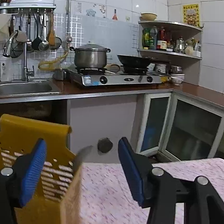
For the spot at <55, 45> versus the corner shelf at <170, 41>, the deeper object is the corner shelf at <170, 41>.
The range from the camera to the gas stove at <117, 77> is 1.090 m.
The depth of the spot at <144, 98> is 1.200 m.
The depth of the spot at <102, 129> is 1.170 m.
